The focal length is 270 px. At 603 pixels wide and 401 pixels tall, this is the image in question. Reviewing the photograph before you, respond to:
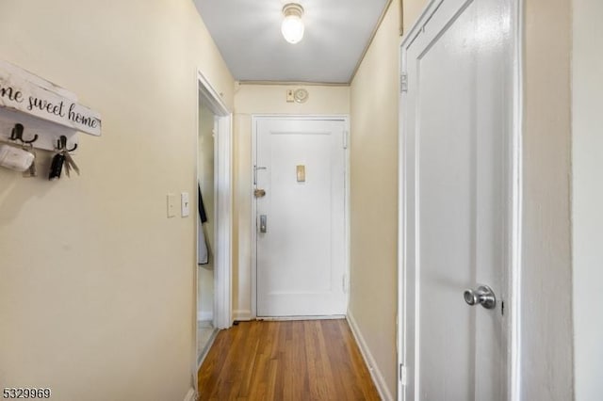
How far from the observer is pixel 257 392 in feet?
5.40

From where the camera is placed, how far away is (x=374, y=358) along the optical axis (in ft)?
5.82

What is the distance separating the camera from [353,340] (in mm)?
2230

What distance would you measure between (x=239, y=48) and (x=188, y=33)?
57 cm

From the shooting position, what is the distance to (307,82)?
2570 millimetres

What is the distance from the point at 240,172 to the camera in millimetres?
2562

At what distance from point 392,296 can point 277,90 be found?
207 cm

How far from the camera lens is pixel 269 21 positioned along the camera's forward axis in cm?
170

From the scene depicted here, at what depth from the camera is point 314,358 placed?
78.1 inches

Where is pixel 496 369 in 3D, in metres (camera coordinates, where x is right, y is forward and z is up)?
(0.53, 0.73, -0.46)

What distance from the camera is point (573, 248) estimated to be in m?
0.54

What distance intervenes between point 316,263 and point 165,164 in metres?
1.73

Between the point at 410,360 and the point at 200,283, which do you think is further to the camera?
the point at 200,283

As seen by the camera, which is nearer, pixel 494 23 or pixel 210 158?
pixel 494 23

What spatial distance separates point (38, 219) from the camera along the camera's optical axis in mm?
655

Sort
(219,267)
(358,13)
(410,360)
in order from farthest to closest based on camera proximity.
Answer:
(219,267)
(358,13)
(410,360)

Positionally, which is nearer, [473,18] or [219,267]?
[473,18]

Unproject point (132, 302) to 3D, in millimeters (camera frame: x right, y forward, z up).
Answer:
(-642, 1018, -388)

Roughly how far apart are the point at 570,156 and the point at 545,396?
53cm

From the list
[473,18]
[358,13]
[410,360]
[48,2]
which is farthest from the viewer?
[358,13]

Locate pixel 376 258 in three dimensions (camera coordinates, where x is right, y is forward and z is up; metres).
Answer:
(0.49, 1.76, -0.38)

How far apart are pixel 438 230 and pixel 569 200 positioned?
49cm

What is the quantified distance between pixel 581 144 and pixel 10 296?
49.1 inches
